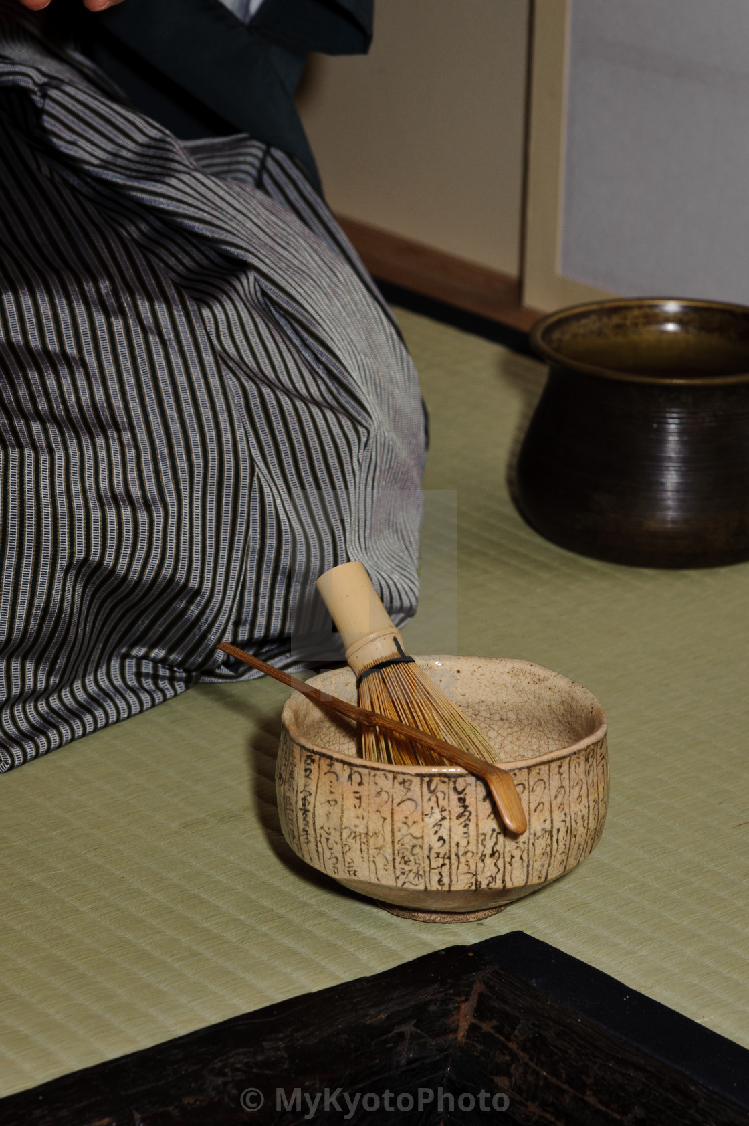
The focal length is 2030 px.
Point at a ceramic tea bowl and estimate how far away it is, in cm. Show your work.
Pixel: (447, 805)
Endpoints: (281, 821), (607, 767)
Size in pixels = √((607 − 281)² + (821 − 767)²) = 330 px
True size ≈ 12.2 cm
Distance from the camera = focal length × true size / size in pixels = 2030 × 12.2 / 330 = 75.0 cm
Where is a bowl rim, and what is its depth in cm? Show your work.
Pixel: (456, 771)
Endpoints: (292, 736), (607, 720)
Size in pixels = √((607 − 292)² + (736 − 720)²) = 315 px
True size ≈ 11.6 cm
Distance from the camera = focal length × true size / size in pixels = 2030 × 11.6 / 315 = 74.8 cm
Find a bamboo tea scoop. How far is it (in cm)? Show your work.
Pixel: (372, 718)
Endpoints: (221, 642), (527, 822)
Size in pixels = √((527 − 221)² + (822 − 642)²) = 355 px
True size ≈ 12.7 cm
Distance from the camera = focal length × true size / size in pixels = 2030 × 12.7 / 355 = 72.6 cm
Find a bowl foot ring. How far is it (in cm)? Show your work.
Pixel: (441, 913)
Endpoints: (378, 905), (507, 906)
Size in pixels = √((507 − 378)² + (906 − 905)²) = 129 px
True size ≈ 5.1 cm
Distance from the camera = focal length × true size / size in pixels = 2030 × 5.1 / 129 = 80.3 cm
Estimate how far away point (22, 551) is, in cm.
90.6
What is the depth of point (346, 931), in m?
0.807
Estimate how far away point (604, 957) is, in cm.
79.2
